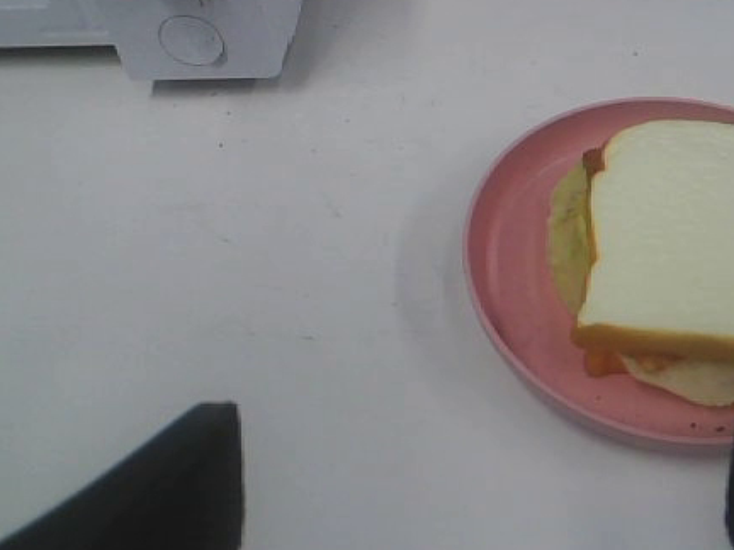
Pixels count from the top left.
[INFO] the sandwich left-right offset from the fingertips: Right 10.3 centimeters
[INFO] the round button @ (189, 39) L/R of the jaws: Left
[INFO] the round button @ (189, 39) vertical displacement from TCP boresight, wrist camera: Up 0.4 centimeters
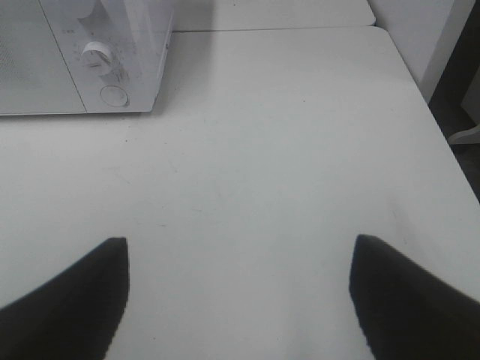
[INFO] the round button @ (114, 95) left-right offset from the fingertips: Left 16.1 centimeters
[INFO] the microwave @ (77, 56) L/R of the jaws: Left
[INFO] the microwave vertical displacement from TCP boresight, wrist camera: Up 3.2 centimeters
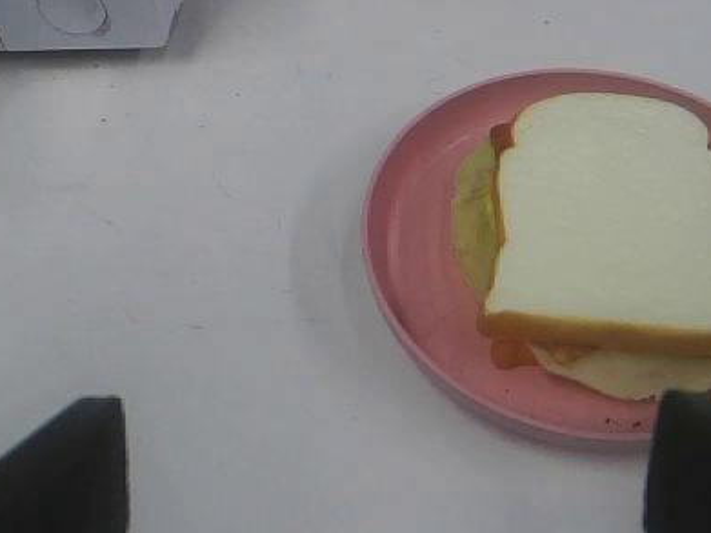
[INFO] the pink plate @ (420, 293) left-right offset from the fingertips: Right 2.1 centimeters
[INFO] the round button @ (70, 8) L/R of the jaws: Left
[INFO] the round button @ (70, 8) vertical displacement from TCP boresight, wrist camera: Up 0.4 centimeters
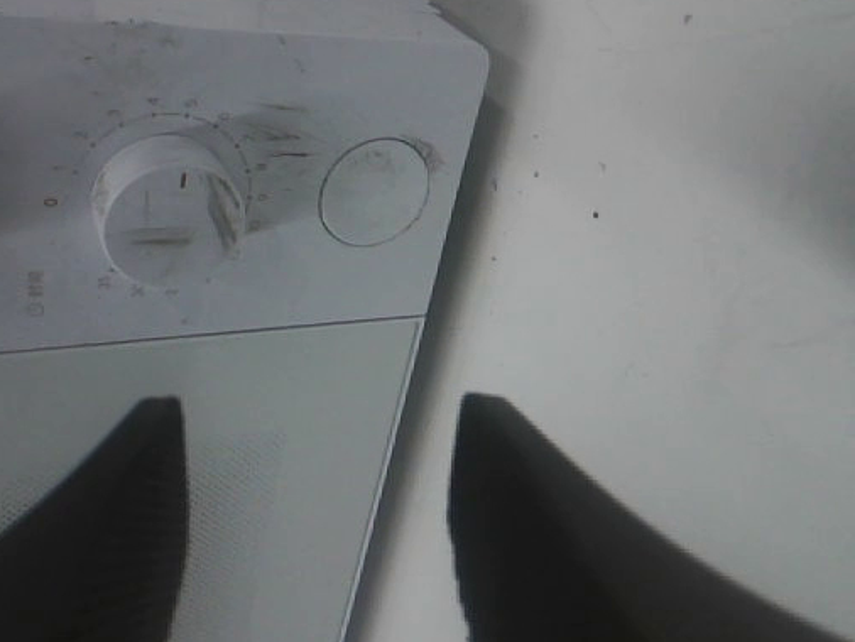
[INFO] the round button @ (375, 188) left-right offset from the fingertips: Right 2.1 centimeters
